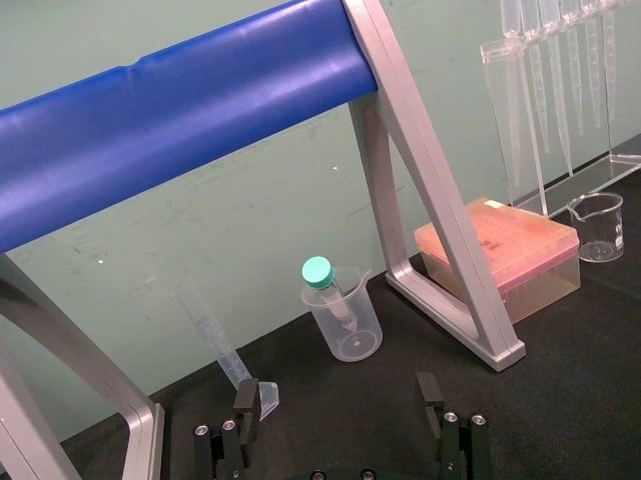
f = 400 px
Would you say pixel x=212, y=255 sits under 130 cm away from the camera? True or false? -> true
Distance, pixel x=141, y=153 to pixel x=369, y=387? Round it. -> 22 cm
Is it the case that pixel x=172, y=16 lies farther from the camera than pixel x=230, y=433? True or false? -> true
Quick one: depth of pixel x=141, y=153? Round it. -> 21 cm
From pixel x=230, y=433, how far is pixel x=212, y=255? Round it. -> 51 cm
How far away does pixel x=7, y=286 sit from the point where this was shot? Round it. -> 26 cm
